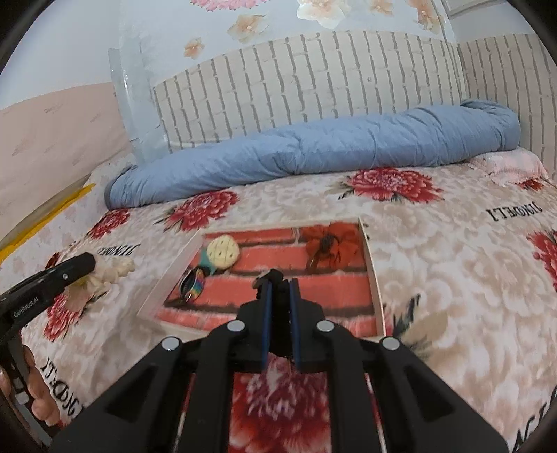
The tray near (374, 289) has a depth from the camera of 242 mm.
From the viewpoint of this photo, pixel (206, 117) is 1027 mm away.
Out of pixel (120, 291) and pixel (390, 92), closest to the camera is pixel (120, 291).
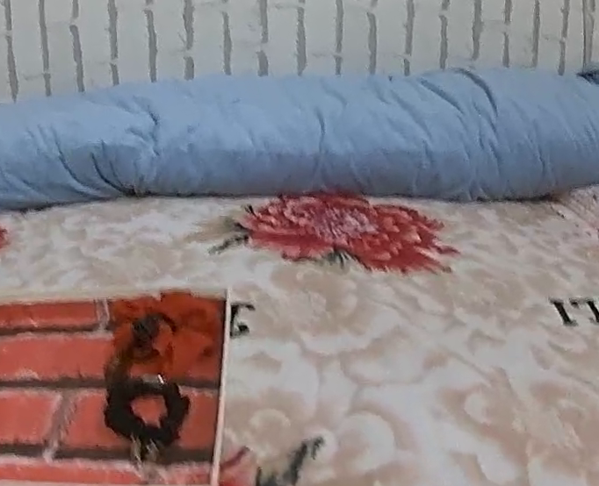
Pixel (178, 164) has a depth from the camera of 781 mm.
From the viewpoint of this photo, pixel (386, 89) is 905 mm away.
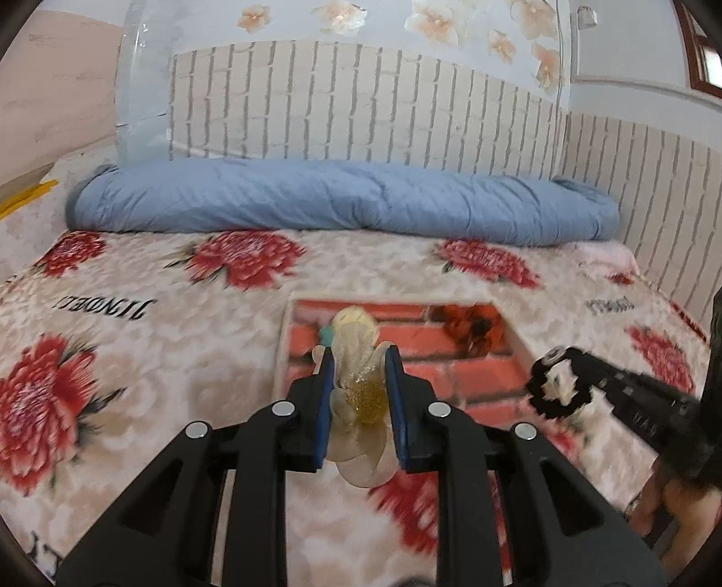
Pixel (592, 211) has a depth from the camera of 753 mm.
From the viewpoint of this photo, pixel (384, 234) is 737 mm away.
